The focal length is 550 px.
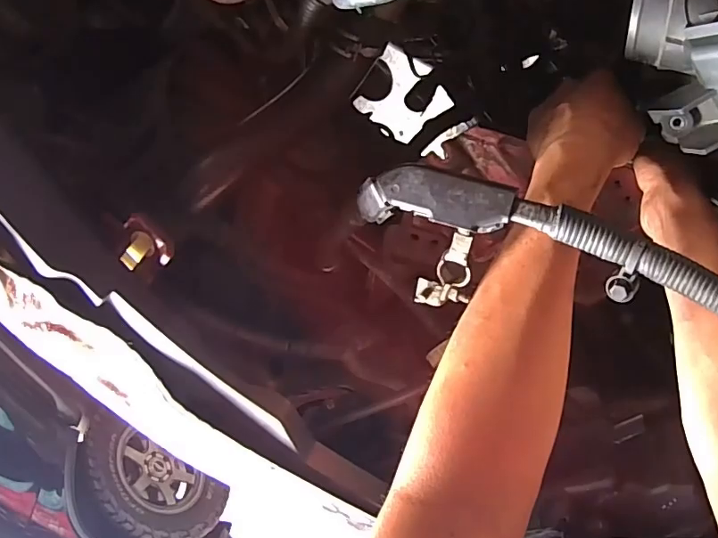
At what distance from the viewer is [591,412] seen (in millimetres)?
484

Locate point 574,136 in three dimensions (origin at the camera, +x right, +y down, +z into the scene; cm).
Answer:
(14.4, -9.1, 34.4)

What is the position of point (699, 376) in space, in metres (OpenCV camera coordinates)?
(0.197, 0.068, 0.275)

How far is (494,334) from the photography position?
1.009 ft

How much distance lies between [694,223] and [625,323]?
25.7 cm

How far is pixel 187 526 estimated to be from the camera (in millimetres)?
2391

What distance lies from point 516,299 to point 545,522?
22.8cm

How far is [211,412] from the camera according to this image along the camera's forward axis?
0.350 m

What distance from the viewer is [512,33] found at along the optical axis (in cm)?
51.7

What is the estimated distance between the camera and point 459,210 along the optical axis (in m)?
0.301

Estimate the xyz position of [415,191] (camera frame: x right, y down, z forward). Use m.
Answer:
(0.032, -0.044, 0.310)

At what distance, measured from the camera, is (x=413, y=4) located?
38.4cm

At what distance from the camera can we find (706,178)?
0.433 metres

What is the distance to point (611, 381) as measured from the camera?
1.790 ft
